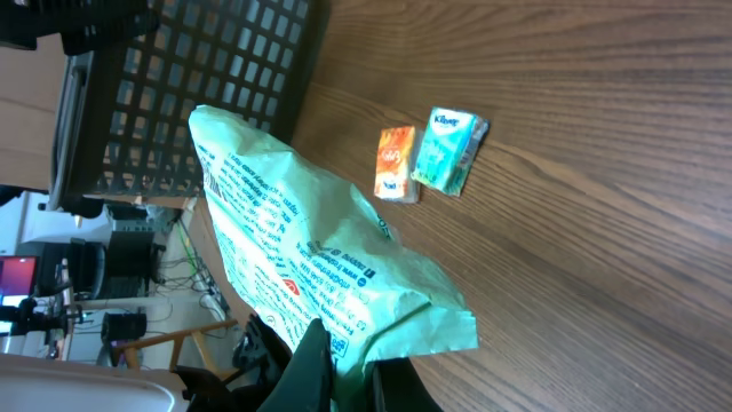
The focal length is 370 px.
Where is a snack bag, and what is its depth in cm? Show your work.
Location: (395, 188)
Opposite edges: (396, 128), (396, 200)
Size in pixels = 200 - 128 = 72 px
Physical size ≈ 7.6 cm
Distance = focal length · physical size / size in pixels = 370 · 7.6 / 72 = 39.1 cm
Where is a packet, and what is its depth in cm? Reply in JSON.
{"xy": [318, 263], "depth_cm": 9.1}
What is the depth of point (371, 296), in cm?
7.9
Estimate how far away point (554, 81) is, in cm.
30.3
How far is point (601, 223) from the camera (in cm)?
26.6
